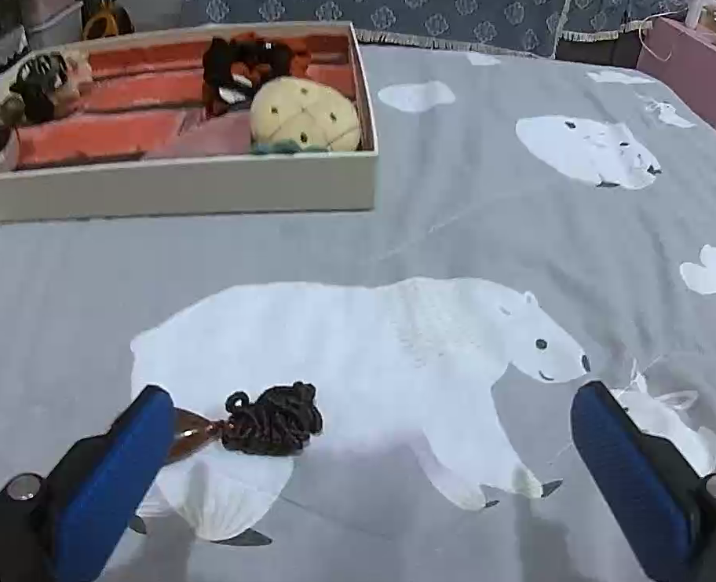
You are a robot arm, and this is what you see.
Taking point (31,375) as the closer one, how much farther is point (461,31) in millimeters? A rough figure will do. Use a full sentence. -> The additional distance from the camera to point (461,31), beyond point (31,375), is 1234 millimeters.
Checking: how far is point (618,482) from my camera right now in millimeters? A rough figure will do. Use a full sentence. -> The image puts point (618,482) at a depth of 80 millimeters.
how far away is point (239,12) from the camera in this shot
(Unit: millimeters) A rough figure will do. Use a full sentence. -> In camera coordinates, point (239,12) has a depth of 1281 millimeters.
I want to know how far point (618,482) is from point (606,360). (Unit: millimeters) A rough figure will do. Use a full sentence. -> The 3D distance between point (618,482) and point (606,360) comes to 115 millimeters.
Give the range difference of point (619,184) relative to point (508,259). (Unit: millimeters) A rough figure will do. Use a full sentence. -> The range offset of point (619,184) beyond point (508,259) is 48 millimeters.
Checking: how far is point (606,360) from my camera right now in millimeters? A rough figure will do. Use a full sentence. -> The z-distance from the camera to point (606,360) is 182 millimeters.
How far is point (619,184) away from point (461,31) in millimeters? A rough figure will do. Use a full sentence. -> The distance separating point (619,184) and point (461,31) is roughly 1388 millimeters.
